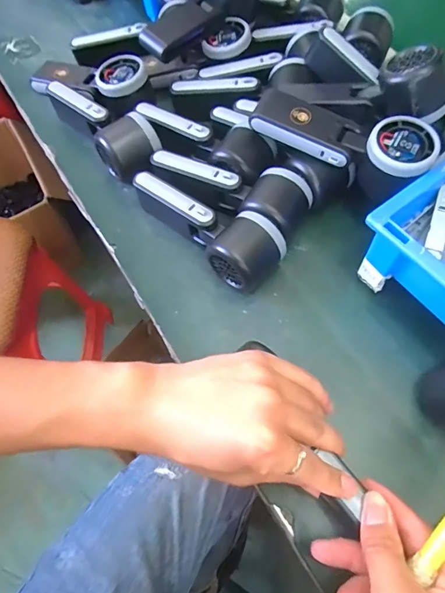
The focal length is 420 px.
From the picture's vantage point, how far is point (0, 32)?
0.596m

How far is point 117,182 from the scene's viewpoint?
47.8 centimetres

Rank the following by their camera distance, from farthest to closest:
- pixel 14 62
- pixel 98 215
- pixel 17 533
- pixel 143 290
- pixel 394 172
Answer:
pixel 17 533 → pixel 14 62 → pixel 98 215 → pixel 143 290 → pixel 394 172

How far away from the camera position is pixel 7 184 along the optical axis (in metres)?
1.257

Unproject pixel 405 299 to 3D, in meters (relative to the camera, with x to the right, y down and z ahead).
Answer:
(0.171, 0.003, 0.398)

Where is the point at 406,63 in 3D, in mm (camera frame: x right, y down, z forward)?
(167, -211, 384)

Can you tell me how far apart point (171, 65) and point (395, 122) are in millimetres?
285

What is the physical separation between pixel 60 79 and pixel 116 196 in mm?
173

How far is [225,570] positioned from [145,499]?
45.6cm

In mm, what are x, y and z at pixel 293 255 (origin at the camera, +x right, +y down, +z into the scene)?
(72, -41, 426)

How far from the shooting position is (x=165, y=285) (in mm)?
414

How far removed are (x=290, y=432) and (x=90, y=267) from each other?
0.995 meters

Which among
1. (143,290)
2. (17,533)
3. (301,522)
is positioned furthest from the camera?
(17,533)

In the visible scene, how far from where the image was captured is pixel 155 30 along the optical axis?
0.465m

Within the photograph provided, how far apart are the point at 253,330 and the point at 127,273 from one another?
13.9 centimetres

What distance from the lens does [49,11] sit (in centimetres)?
61.9

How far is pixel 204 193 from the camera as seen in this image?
453mm

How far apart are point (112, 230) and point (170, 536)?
340mm

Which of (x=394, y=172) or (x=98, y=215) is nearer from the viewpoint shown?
(x=394, y=172)

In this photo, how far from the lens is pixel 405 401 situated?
1.173 feet

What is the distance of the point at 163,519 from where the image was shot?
0.466 meters

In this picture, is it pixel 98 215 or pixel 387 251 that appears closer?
pixel 387 251

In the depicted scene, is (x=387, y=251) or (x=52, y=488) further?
(x=52, y=488)
